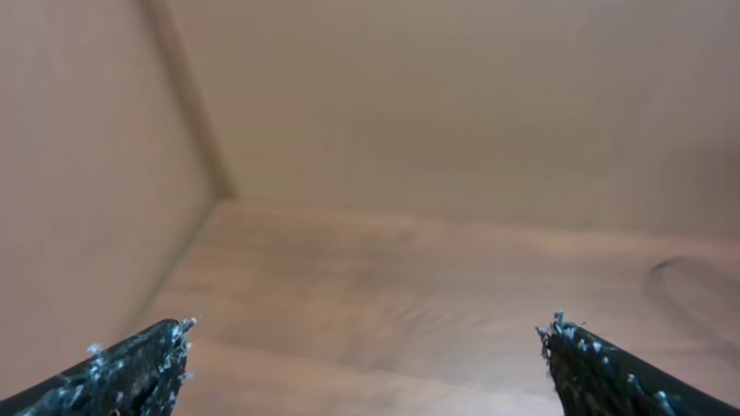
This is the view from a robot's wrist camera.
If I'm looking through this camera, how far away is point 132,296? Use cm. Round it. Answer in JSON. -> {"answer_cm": 73}
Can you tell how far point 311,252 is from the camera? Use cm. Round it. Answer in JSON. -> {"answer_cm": 79}
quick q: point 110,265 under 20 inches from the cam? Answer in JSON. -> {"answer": false}
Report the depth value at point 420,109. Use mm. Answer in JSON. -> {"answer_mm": 695}
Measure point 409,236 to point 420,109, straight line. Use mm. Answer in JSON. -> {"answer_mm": 266}
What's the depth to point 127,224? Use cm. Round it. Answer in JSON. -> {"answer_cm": 70}
